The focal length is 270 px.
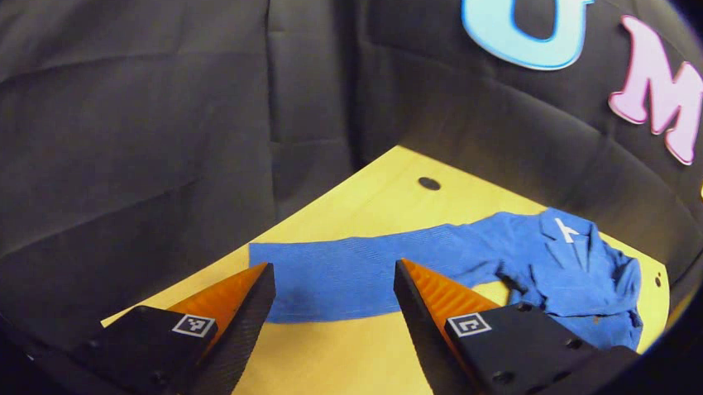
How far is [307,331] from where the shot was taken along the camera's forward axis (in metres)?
0.256

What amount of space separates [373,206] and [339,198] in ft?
0.204

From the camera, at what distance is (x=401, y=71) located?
1.955 ft

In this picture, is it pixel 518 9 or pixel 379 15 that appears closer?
pixel 518 9

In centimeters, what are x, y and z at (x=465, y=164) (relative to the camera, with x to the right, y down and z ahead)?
(30.3, -9.4, 65.1)

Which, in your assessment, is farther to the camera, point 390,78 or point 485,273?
point 390,78

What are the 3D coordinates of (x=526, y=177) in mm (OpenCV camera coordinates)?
(457, -47, 579)

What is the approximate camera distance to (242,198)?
729mm

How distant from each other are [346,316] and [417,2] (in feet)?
2.371

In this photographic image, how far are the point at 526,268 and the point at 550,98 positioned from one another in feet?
1.398

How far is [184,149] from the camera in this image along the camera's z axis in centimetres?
53.0

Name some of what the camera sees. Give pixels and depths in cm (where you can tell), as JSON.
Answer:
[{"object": "table", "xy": [333, 381]}, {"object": "white label", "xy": [566, 230]}, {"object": "long blue sleeve", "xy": [350, 278], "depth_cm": 32.7}, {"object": "garment", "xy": [577, 273]}]

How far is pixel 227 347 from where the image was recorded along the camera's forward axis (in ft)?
0.236

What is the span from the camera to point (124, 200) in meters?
0.463

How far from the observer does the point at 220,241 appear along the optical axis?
0.741 m

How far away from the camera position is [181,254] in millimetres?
651

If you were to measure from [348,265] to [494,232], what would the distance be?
28.8cm
